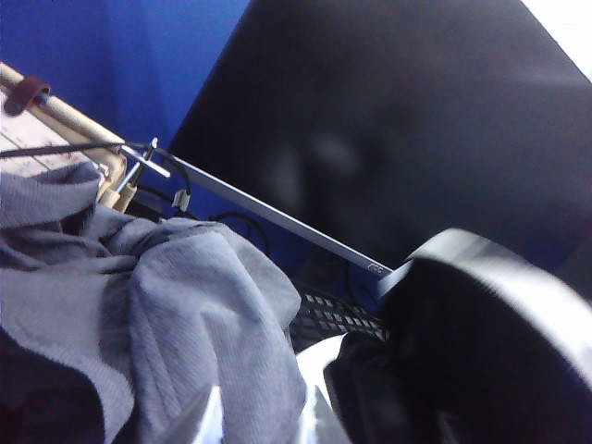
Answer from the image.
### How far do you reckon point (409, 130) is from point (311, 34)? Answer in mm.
162 millimetres

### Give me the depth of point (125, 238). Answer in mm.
316 millimetres

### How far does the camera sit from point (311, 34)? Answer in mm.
427 millimetres

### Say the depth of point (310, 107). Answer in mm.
458 millimetres

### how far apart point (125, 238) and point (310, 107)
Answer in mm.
242 millimetres

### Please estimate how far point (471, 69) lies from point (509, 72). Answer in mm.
54 millimetres

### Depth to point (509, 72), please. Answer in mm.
506 millimetres

